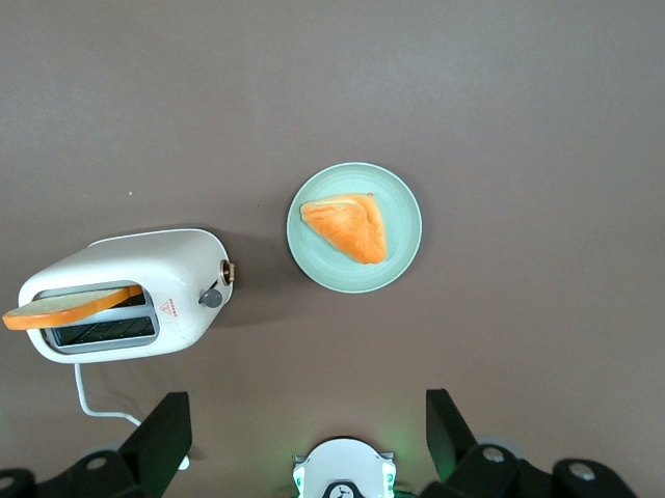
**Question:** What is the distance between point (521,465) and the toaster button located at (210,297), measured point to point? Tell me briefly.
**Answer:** Just about 17.6 in.

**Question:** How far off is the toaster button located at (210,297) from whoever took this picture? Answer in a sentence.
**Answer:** The toaster button located at (210,297) sits about 19.5 in away.

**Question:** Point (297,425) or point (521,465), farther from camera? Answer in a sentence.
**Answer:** Point (297,425) is farther.

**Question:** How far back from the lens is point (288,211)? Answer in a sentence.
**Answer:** It's roughly 24.1 in from the lens.

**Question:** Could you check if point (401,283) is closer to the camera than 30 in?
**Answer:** yes

